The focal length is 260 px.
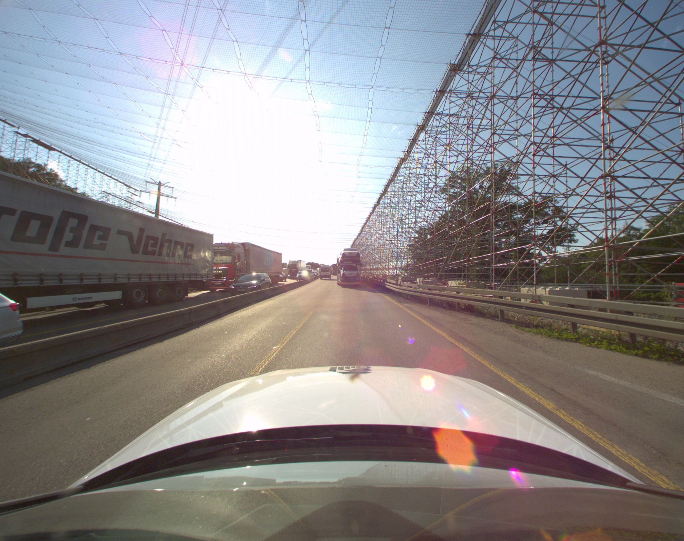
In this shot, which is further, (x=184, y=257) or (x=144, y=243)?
(x=184, y=257)

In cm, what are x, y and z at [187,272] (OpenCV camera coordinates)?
(-865, 19, 1390)

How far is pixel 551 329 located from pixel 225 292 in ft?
63.0

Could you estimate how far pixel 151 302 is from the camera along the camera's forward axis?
11571 millimetres

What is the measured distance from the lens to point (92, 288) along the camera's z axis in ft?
30.4

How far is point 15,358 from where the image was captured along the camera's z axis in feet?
11.8

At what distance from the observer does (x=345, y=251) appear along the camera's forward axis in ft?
79.4

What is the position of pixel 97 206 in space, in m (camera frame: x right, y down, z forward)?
(-8.63, -2.12, 8.85)

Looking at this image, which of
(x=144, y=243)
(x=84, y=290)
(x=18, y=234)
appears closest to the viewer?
(x=18, y=234)

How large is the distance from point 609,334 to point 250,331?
805 centimetres

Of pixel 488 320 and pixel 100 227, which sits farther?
pixel 100 227

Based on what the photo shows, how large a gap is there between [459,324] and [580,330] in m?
2.98

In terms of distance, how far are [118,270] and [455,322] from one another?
12.1 m

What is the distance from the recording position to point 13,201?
664 centimetres

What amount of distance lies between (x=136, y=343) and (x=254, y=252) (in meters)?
18.6

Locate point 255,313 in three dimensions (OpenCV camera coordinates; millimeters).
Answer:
(-3301, 1595, 9272)

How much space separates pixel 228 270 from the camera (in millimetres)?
18449

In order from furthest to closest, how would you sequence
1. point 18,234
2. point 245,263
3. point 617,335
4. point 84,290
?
point 245,263 > point 84,290 > point 18,234 > point 617,335

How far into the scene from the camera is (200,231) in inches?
596

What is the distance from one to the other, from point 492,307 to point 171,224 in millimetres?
14265

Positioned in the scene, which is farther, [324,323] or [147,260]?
[147,260]

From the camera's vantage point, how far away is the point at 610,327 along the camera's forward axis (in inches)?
195

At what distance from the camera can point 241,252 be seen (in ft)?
67.4
